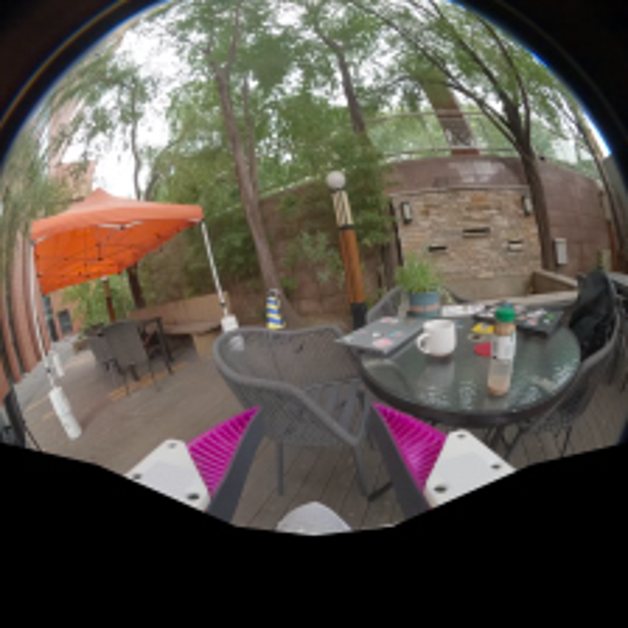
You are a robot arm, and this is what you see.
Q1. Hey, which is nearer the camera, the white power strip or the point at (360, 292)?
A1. Not visible.

